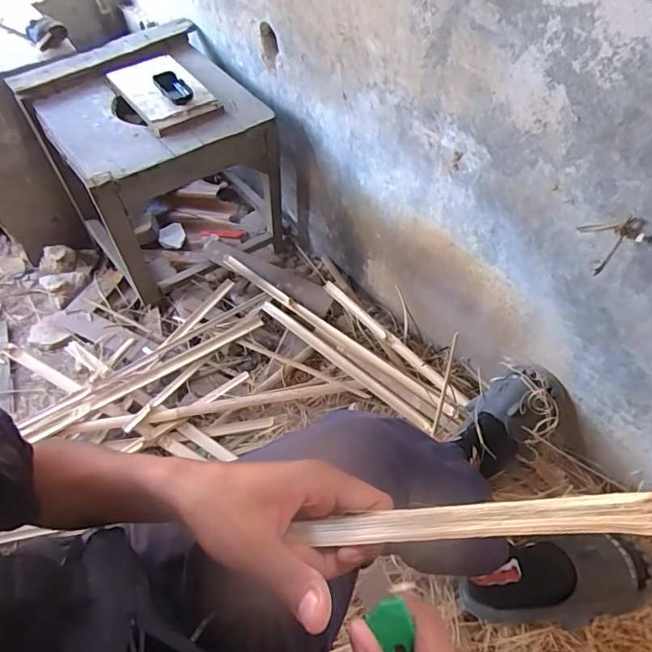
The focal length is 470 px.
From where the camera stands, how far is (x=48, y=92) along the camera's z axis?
1.036 m

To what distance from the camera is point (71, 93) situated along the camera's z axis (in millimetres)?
1048

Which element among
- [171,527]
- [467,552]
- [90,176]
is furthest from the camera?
[90,176]

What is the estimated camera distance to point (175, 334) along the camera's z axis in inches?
44.79

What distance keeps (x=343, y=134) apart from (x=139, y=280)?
2.047 ft

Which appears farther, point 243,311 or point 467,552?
point 243,311

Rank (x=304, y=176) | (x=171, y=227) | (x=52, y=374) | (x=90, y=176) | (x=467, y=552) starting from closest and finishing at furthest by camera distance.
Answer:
(x=467, y=552), (x=90, y=176), (x=52, y=374), (x=304, y=176), (x=171, y=227)

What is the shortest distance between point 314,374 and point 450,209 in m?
0.479

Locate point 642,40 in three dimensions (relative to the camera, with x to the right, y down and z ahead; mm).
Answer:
(331, -298, 489)

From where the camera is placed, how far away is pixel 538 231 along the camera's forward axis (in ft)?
2.380

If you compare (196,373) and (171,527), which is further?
(196,373)

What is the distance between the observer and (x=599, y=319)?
73.0 cm

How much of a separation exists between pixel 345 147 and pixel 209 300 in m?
0.495

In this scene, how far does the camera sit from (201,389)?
1.103 metres

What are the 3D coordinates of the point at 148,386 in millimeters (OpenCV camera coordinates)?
(-403, 137, 1081)

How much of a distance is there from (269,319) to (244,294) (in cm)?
11.7

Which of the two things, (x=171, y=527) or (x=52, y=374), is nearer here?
(x=171, y=527)

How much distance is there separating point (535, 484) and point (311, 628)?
2.593ft

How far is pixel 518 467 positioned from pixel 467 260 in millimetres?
403

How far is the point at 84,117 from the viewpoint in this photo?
3.274ft

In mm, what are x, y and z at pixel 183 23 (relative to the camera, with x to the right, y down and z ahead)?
(-354, -750, 1173)

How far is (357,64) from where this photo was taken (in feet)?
2.697

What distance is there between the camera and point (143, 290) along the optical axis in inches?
48.04
